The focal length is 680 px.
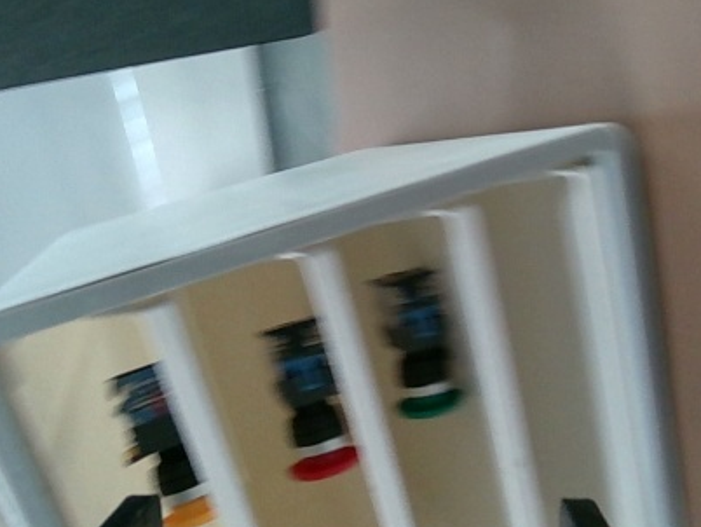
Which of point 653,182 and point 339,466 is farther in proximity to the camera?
point 339,466

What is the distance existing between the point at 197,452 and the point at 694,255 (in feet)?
0.764

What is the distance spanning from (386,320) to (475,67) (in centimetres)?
18.5

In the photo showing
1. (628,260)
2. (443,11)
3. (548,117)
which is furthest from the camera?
(443,11)

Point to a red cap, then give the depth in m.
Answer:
(325, 465), 0.332 m

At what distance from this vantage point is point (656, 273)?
0.323 meters

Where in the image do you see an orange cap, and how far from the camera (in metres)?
[190,515], 0.312 metres

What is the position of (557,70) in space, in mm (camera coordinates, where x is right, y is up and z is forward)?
(111, 103, 355)

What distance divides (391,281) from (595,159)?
0.392 ft

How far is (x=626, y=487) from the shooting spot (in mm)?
355

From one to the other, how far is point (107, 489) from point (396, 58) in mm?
387

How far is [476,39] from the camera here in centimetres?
42.5

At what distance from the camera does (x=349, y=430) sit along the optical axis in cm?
33.8

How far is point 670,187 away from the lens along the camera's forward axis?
0.982ft

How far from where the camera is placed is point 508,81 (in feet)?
1.327

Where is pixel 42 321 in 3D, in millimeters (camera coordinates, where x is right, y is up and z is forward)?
(-108, -21, 245)

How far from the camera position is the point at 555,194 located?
32.8 cm

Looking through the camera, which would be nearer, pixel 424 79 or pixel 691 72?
pixel 691 72

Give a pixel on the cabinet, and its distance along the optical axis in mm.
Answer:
[365,377], 292 mm

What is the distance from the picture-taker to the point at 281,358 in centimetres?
33.0

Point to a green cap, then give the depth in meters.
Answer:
(422, 353), 0.361 meters
